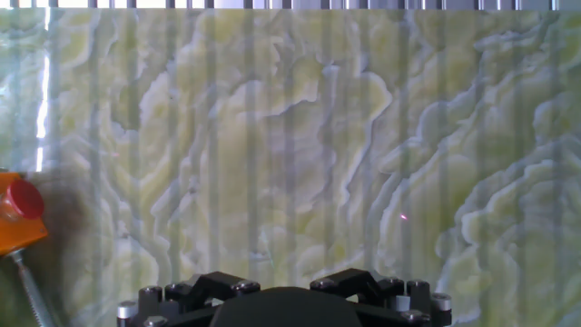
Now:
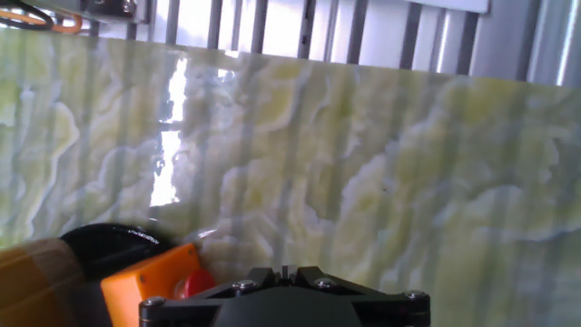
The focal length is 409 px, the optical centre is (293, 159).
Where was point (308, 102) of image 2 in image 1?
[101, 40]
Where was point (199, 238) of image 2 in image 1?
[23, 168]
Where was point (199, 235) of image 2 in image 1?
[23, 165]
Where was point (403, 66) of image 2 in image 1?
[168, 6]
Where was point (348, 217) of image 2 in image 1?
[147, 124]
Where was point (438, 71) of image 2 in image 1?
[193, 7]
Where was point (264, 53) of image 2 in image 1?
[60, 6]
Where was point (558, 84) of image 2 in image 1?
[270, 8]
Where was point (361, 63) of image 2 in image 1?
[138, 6]
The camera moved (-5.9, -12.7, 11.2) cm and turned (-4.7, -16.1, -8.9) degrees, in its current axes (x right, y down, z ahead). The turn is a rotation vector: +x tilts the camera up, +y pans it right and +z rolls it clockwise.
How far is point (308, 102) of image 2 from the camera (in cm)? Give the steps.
Match in image 1: (101, 40)
Lens distortion: small
With the camera's turn undone = (101, 40) rotated by (4.7, 16.1, 8.9) degrees = (246, -5)
Shift in y = -5 − 102 = -107 px
Pixels from centre = -5 − 159 = -164 px
Depth = (focal length × move down − pixels from centre × move ahead) ÷ shift = (409 × (-12.7) − (-164) × 11.2) ÷ (-107) = (-5194.3 − (-1836.8)) ÷ (-107) = -3357.5 ÷ (-107) = 31.4 cm
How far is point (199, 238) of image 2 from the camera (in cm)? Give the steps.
Match in image 1: (23, 168)
Lens distortion: small
With the camera's turn undone = (23, 168) rotated by (4.7, 16.1, 8.9) degrees = (168, 107)
Shift in y = 107 − 238 = -131 px
Pixels from centre = 107 − 159 = -52 px
Depth = (focal length × move down − pixels from centre × move ahead) ÷ shift = (409 × (-12.7) − (-52) × 11.2) ÷ (-131) = (-5194.3 − (-582.4)) ÷ (-131) = -4611.9 ÷ (-131) = 35.2 cm
